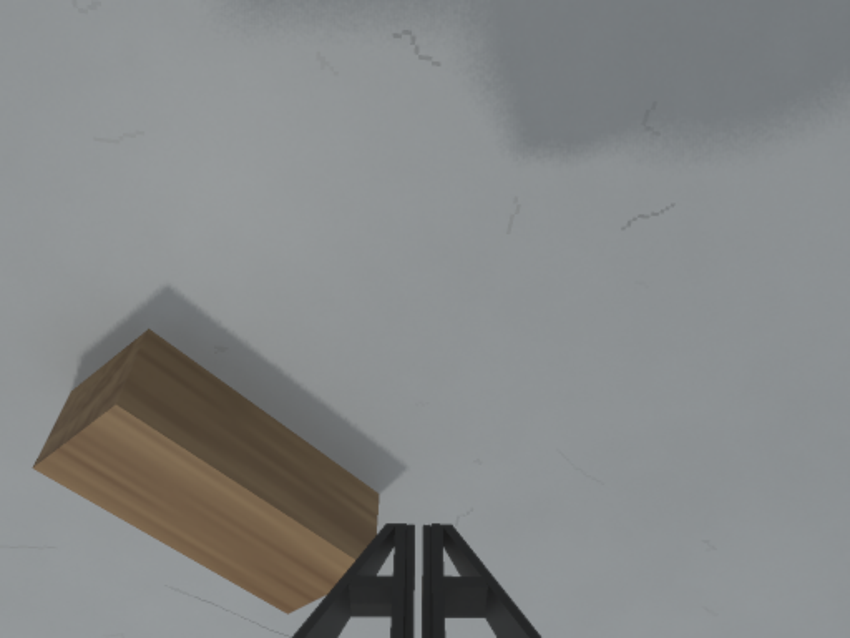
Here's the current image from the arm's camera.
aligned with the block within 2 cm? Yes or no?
no

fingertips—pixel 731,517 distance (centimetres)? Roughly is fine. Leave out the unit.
12

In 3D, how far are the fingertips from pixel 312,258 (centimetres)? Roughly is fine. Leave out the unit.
6

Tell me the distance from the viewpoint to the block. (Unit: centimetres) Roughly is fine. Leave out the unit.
17

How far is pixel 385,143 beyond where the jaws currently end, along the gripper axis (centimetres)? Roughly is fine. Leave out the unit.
6

